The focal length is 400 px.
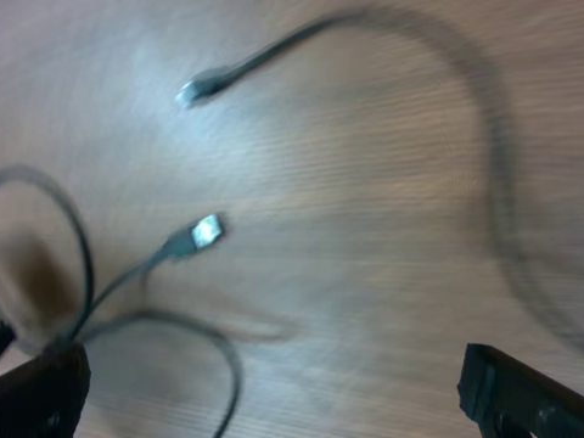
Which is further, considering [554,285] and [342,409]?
[342,409]

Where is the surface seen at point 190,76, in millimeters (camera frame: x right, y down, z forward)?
(-53, -74, 202)

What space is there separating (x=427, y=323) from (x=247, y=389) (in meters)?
0.120

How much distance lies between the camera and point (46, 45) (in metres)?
0.239

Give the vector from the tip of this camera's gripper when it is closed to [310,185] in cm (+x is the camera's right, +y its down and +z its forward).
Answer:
(1.2, -5.1, 9.4)

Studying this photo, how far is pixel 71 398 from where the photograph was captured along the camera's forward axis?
0.282 feet

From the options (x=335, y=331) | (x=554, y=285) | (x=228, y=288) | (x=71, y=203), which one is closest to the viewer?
(x=554, y=285)

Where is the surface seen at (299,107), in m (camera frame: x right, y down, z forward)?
(0.003, -0.051, 0.182)

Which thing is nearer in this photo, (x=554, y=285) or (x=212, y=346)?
(x=554, y=285)

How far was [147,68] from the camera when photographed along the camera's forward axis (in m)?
0.211

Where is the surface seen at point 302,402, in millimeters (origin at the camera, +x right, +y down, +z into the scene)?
(6, 104, 224)

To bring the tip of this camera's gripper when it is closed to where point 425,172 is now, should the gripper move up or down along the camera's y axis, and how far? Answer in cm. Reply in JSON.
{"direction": "up", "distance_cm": 5.4}

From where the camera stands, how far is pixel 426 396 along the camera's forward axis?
0.631 ft

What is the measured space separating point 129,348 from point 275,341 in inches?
4.80

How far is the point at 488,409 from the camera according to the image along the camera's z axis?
0.088 m

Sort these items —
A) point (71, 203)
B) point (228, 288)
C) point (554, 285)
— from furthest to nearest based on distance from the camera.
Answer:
point (71, 203) > point (228, 288) > point (554, 285)

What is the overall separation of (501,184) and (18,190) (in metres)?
0.313

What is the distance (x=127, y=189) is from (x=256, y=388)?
14.4 centimetres

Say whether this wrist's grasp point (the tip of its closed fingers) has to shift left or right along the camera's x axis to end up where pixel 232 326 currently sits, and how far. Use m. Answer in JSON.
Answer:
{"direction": "left", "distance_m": 0.032}

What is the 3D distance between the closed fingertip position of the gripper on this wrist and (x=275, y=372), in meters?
0.143

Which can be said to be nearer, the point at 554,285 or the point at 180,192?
the point at 554,285

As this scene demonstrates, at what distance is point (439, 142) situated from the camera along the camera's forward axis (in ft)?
0.531

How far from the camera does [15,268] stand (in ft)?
1.022

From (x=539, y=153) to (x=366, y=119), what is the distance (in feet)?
0.219

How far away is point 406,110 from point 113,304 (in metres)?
0.228

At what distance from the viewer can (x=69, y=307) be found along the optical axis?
29.3 centimetres

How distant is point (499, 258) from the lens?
0.164 meters
